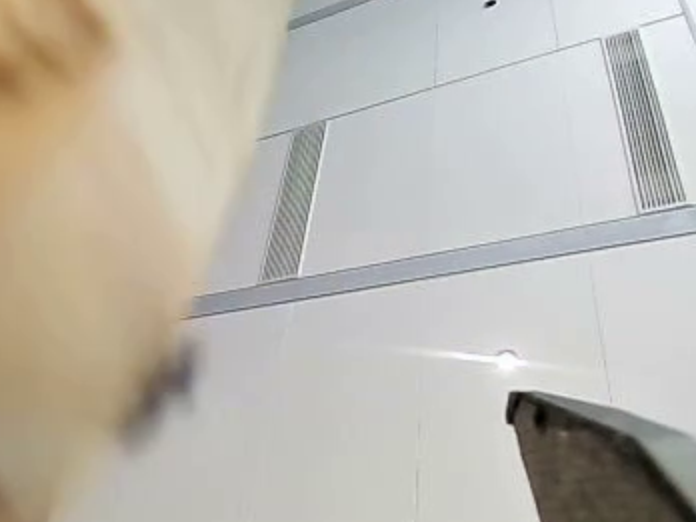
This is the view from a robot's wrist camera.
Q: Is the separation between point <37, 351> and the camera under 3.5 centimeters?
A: no
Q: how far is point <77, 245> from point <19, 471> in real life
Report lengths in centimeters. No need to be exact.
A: 3 centimeters or so.
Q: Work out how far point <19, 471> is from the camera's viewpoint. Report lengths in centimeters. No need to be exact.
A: Roughly 7 centimeters.
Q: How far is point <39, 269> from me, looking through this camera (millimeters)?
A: Maybe 74 millimeters.
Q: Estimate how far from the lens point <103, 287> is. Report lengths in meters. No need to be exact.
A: Roughly 0.08 meters from the viewpoint.
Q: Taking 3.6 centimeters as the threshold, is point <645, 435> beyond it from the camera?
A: yes
